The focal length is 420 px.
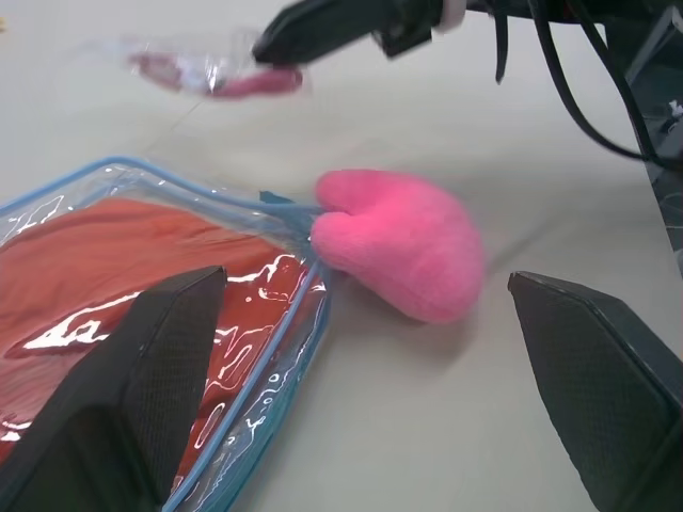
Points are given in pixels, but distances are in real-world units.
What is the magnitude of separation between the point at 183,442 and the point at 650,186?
38.0cm

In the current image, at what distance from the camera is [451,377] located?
21.1cm

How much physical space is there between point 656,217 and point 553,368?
298mm

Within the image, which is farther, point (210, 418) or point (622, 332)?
point (210, 418)

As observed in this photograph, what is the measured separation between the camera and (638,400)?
0.200ft

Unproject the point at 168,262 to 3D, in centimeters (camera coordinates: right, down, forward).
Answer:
(-8.7, 0.3, 21.0)

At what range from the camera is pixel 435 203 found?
0.722 ft

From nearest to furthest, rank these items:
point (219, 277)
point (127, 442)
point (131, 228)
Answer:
1. point (127, 442)
2. point (219, 277)
3. point (131, 228)

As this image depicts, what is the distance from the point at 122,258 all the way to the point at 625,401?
215 millimetres

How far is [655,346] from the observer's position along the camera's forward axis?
0.07 m

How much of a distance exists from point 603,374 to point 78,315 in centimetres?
19.8

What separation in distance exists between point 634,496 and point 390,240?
5.78 inches

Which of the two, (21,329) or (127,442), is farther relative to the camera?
(21,329)

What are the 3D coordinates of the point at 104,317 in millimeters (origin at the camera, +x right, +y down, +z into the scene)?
(-105, 26, 184)

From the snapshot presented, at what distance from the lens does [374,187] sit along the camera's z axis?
0.23m

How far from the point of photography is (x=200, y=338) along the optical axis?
8.2cm

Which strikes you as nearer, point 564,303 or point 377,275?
point 564,303

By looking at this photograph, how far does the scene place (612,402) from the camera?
6.6 cm

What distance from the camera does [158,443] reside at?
65 millimetres

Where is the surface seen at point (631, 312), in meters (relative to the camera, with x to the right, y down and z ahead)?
(0.050, 0.009, 0.072)

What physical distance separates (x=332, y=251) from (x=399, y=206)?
0.04 meters

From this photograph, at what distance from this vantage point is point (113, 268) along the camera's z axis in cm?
20.5

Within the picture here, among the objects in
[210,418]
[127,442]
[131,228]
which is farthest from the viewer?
[131,228]
